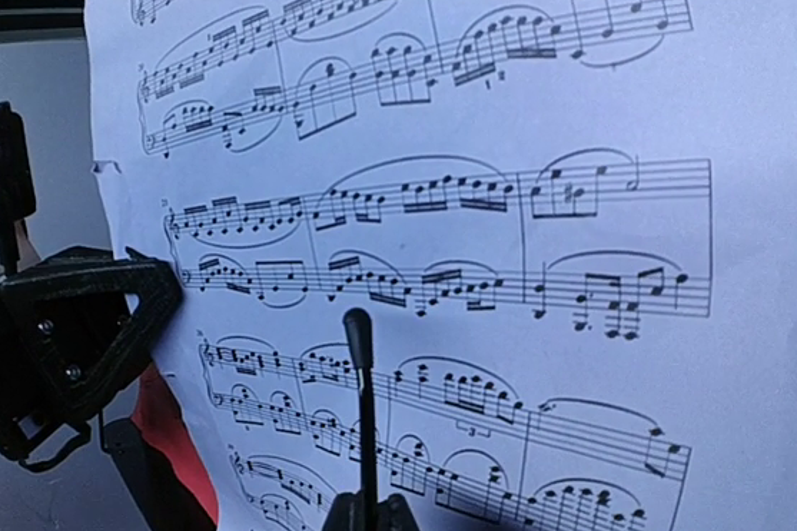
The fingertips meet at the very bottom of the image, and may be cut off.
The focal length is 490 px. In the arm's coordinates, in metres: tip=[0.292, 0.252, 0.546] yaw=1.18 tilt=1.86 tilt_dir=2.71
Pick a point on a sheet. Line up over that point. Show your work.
Sheet: at (517, 135)
Going straight down, the gripper lands at: (371, 512)
Error right in the image ~ 0.036 m
Error up in the image ~ -0.003 m
Image right, in the arm's axes = (cos(yaw), sin(yaw)) = (cos(1.18), sin(1.18)) = (0.381, 0.925)
Image up, in the arm's axes = (-sin(yaw), cos(yaw)) = (-0.925, 0.381)
Move = error right * image right + error up * image up = 0.036 * (0.381, 0.925) + (-0.003) * (-0.925, 0.381) = (0.016, 0.032) m
New position = tip + move = (0.292, 0.252) + (0.016, 0.032) = (0.308, 0.284) m
Length of the move = sqrt(0.016**2 + 0.032**2) = 0.036 m
Already lined up (within 0.02 m)? 0.036 >= 0.02, so no
